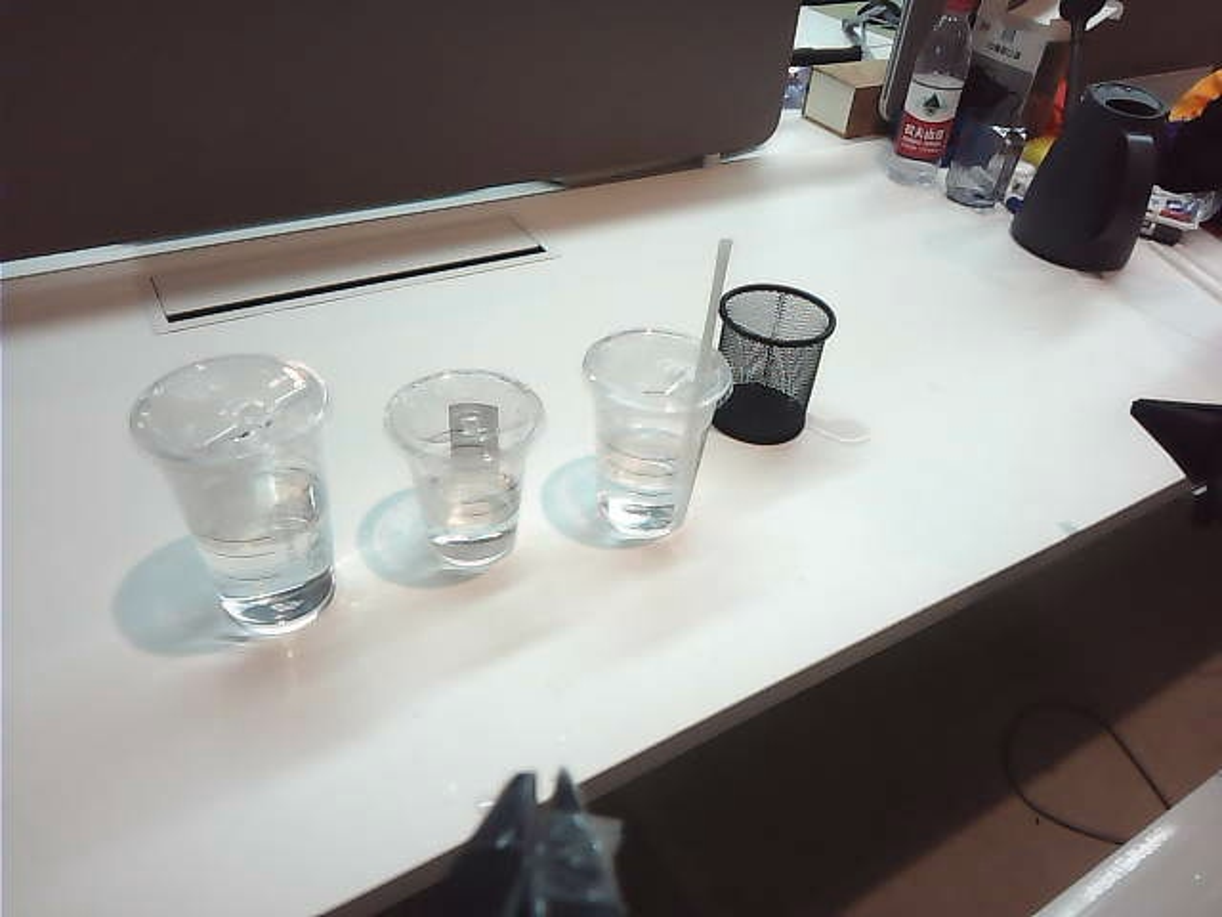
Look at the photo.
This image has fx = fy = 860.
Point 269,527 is 9 centimetres above the work surface.
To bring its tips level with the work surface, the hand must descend 34 centimetres.
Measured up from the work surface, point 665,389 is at 11 centimetres.
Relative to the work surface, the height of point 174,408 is 15 centimetres.
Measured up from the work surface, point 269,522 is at 9 centimetres.
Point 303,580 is 4 centimetres above the work surface.
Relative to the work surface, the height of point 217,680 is 0 centimetres.
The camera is 43 centimetres above the work surface.
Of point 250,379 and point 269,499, point 250,379 is higher.
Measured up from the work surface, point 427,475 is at 8 centimetres.
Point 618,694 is 0 centimetres above the work surface.
